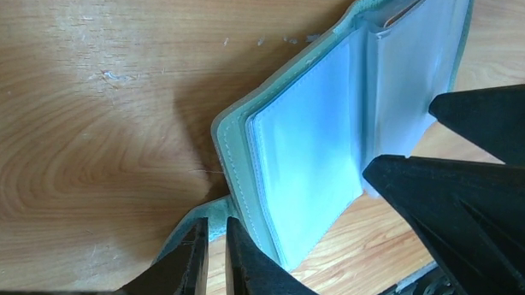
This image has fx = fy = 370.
The card holder at (333, 113), left or right of the fingertips, and how much? -> 0.048 m to the right.
How far away along the pointing direction is the card holder at (333, 113) from the gripper fingertips? -> About 0.034 m.
